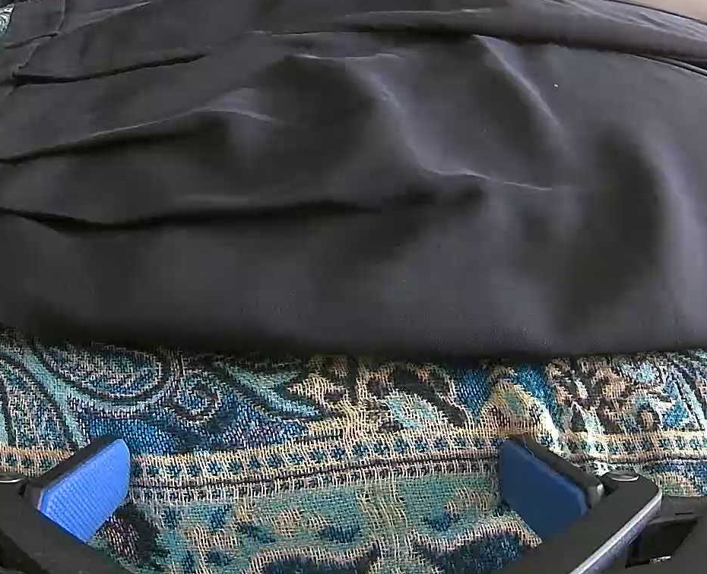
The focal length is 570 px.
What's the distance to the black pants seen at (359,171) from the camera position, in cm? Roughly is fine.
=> 19 centimetres
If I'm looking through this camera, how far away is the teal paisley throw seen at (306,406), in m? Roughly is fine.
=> 0.16 metres
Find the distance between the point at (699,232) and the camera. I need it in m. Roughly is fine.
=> 0.20 metres
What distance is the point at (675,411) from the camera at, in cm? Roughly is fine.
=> 16 centimetres
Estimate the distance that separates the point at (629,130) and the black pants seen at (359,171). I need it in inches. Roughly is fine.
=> 5 inches
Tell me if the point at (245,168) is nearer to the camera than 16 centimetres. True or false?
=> false
